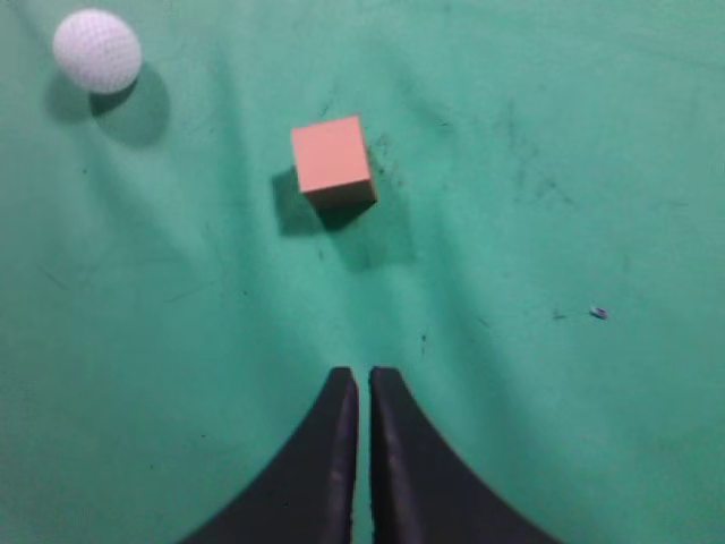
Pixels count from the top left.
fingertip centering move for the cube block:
Left: 0.010 meters, then up: 0.012 meters.
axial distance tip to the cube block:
0.140 meters.
